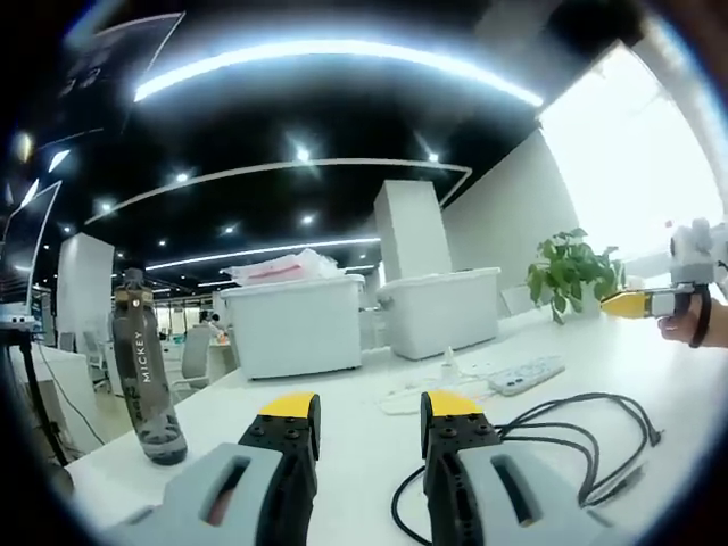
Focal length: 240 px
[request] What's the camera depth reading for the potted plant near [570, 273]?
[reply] 0.60 m.
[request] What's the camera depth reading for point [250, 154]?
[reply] 2.43 m.
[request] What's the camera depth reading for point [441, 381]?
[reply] 0.44 m.
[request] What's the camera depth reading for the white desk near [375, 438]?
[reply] 0.26 m.
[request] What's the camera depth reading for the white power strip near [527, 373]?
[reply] 0.32 m.
